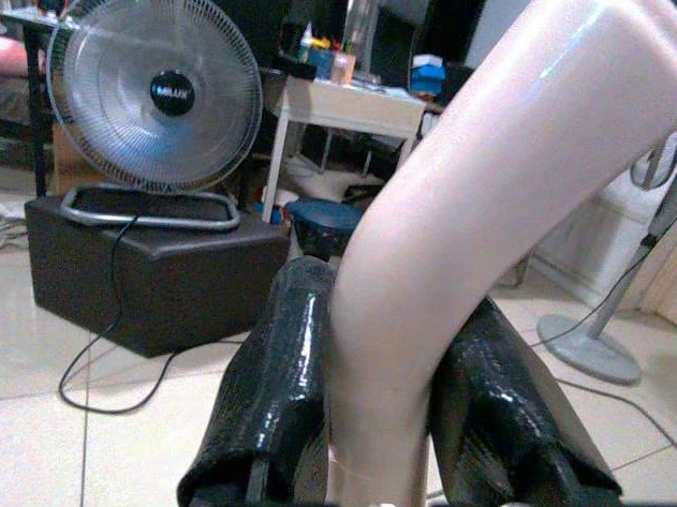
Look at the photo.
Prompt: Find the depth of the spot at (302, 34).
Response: 120.5 cm

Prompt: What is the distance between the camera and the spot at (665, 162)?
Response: 124.7 cm

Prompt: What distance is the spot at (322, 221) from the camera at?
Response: 117.8 cm

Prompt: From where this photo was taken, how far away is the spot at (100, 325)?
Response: 95.9 cm

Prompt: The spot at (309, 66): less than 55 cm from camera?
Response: no

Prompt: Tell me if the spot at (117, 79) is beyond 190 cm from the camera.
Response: no

